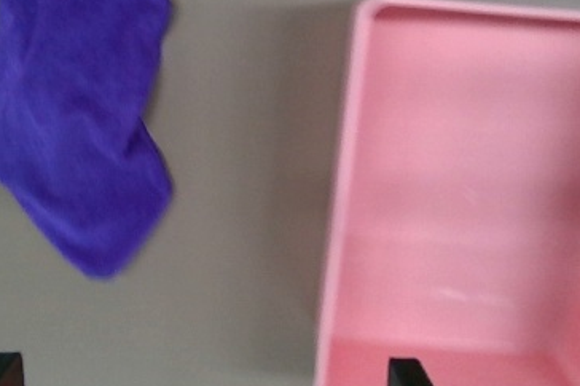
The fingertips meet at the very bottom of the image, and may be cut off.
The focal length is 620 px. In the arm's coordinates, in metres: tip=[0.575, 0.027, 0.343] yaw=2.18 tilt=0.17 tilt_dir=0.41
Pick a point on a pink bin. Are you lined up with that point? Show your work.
Pink bin: pixel (532, 153)
Spot straight below the gripper: (248, 97)
Gap right in the image ≈ 0.228 m
Gap up in the image ≈ -0.046 m
Image right, in the arm's axes = (cos(yaw), sin(yaw)) = (cos(2.18), sin(2.18)) = (-0.572, 0.820)
Image up, in the arm's axes = (-sin(yaw), cos(yaw)) = (-0.820, -0.572)
Move = gap right × image right + gap up × image up = 0.228 × (-0.572, 0.820) + (-0.046) × (-0.820, -0.572) = (-0.093, 0.213) m
New position = tip + move = (0.575, 0.027) + (-0.093, 0.213) = (0.482, 0.240) m
Distance to move = √((-0.093)² + 0.213²) = 0.232 m
Lined up (within 0.02 m)? 0.232 ≥ 0.02, so no
